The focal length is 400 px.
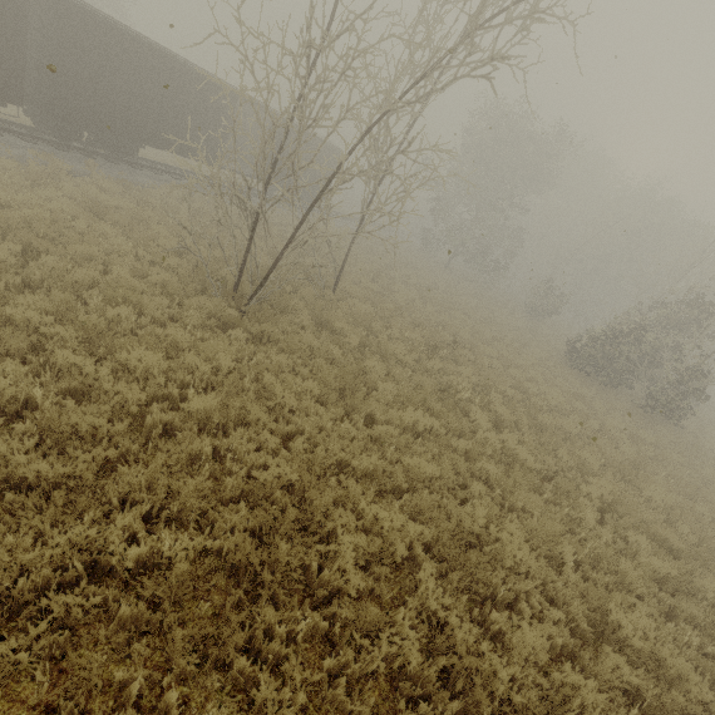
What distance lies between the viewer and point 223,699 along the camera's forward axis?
3.55 m

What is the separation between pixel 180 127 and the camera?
18898mm

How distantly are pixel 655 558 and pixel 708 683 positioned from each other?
87.3 inches

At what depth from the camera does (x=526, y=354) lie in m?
19.4

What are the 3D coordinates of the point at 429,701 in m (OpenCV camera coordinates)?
(0.76, 3.58, 4.07)

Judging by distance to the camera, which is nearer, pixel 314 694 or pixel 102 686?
pixel 102 686

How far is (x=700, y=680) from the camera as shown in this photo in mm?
5399

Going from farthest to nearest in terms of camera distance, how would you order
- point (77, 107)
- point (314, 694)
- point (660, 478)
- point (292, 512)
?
point (77, 107) > point (660, 478) > point (292, 512) > point (314, 694)

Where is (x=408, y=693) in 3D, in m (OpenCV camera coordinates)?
(0.52, 3.40, 3.98)

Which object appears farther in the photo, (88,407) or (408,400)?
(408,400)

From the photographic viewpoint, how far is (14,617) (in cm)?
351

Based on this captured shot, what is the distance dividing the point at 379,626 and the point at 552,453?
7.78m

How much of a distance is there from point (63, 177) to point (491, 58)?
541 inches

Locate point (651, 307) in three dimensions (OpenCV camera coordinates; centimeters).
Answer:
(1703, -284, 2286)

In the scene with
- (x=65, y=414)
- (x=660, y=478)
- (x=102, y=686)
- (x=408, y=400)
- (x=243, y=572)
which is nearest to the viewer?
(x=102, y=686)

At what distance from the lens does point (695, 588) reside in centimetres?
762

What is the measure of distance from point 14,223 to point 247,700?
34.4ft

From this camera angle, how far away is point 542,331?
87.5 feet

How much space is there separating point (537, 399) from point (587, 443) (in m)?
1.96

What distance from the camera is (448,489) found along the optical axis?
7.68 meters

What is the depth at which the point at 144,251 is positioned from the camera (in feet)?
35.1

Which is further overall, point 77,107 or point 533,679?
point 77,107

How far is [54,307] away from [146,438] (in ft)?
10.4
